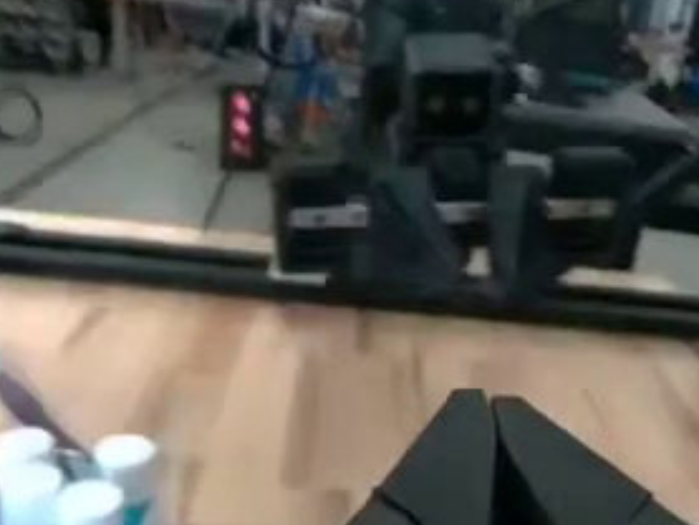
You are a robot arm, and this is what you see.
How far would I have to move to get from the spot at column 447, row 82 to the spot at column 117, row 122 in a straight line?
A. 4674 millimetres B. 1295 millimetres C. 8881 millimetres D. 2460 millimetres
A
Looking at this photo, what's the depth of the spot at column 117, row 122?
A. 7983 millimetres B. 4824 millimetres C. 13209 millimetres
B
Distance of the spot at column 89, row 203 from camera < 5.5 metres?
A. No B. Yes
B
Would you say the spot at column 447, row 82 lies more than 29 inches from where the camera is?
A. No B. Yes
A
